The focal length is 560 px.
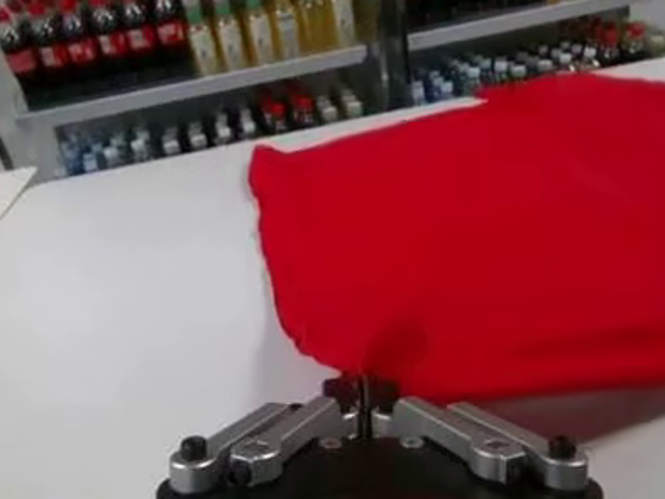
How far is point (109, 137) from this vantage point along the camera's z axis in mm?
1610

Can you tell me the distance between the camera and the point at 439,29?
1.46 m

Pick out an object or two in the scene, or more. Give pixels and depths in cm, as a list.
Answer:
- white table (73, 356): 39.9 cm
- red T-shirt (579, 220): 42.5 cm

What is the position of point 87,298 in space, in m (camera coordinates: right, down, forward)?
(-0.205, 0.041, 0.463)

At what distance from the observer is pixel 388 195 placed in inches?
20.01

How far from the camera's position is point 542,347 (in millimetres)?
309

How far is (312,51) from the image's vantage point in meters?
1.46

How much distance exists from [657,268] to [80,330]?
0.41 m

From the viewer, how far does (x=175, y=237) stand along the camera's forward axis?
531mm

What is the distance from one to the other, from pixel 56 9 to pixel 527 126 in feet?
3.95

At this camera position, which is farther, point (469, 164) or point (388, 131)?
point (388, 131)

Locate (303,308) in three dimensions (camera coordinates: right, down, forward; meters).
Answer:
(-0.020, 0.040, 0.378)

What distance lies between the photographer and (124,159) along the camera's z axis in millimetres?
1492

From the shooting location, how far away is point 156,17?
1.35m

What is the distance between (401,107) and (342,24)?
0.26 meters

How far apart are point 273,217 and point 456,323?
8.93 inches

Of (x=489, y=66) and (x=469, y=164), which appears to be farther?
(x=489, y=66)

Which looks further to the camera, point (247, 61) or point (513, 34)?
point (513, 34)
